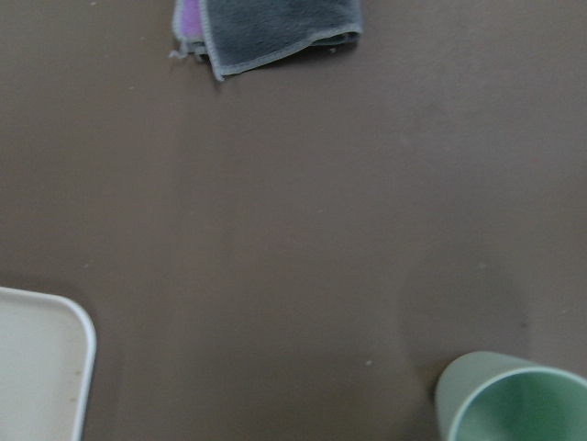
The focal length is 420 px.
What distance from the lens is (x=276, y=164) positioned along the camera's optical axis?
291mm

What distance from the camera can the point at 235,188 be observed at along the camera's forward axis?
29.3 centimetres

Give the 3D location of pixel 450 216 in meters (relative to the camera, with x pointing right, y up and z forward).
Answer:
(0.101, 0.002, 0.274)

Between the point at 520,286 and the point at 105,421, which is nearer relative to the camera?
the point at 520,286

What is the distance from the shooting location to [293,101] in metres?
0.294

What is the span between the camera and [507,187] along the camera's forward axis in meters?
0.271

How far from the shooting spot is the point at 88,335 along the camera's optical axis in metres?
0.284

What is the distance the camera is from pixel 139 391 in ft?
0.943

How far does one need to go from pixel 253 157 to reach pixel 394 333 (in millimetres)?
150

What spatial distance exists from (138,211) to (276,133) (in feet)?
0.366

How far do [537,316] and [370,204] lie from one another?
0.124 metres

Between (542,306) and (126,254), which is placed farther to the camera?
(126,254)

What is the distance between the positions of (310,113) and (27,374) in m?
0.269

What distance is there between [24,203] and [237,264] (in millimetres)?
167

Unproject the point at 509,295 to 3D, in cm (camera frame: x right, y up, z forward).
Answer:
(13.5, -4.8, 26.6)

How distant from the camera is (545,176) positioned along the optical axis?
26.9 centimetres

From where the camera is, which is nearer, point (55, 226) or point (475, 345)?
point (475, 345)

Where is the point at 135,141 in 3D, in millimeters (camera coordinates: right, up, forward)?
(-115, 55, 305)

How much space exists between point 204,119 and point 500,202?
0.206 metres

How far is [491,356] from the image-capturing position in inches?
10.14

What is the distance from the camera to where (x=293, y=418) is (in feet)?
0.899
